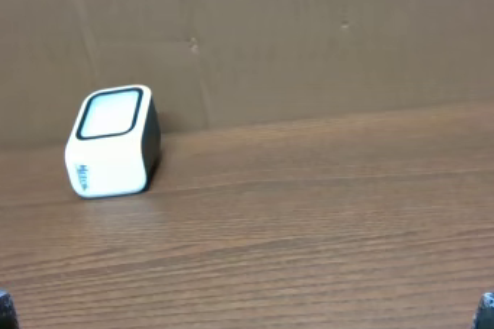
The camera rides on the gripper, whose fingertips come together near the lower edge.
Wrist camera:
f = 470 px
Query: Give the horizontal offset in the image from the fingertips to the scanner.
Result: left: 14.4 centimeters
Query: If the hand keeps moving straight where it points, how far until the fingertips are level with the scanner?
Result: about 39.8 centimeters
